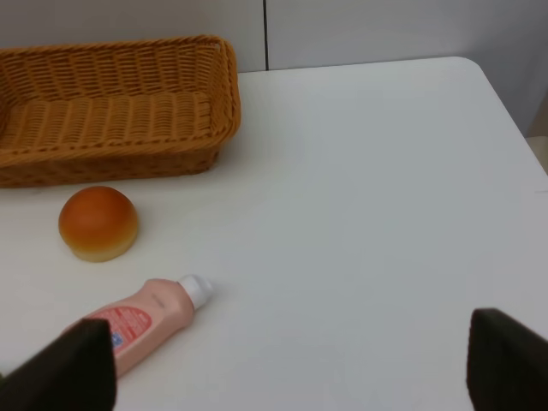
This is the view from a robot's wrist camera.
Tell me the distance between the camera and the pink bottle located at (141, 324).
Answer: Somewhere near 39.0 centimetres.
For this image, determine the depth of the bread bun located at (98, 223).
Answer: About 45.1 centimetres from the camera.
How far does point (425, 270) lie from the point of view of this shot?
Answer: Estimated at 45.0 centimetres.
camera to point (341, 153) distance pls
Answer: Point (341, 153) sits about 55.8 centimetres away.
How far off is point (431, 255) from whoever took this picture?
Answer: The depth is 46.1 centimetres.
point (281, 232) further from lens than point (296, 324)
Return a boolean.
Answer: True
How far back from the lens is point (435, 297)?
Answer: 43.1 centimetres.
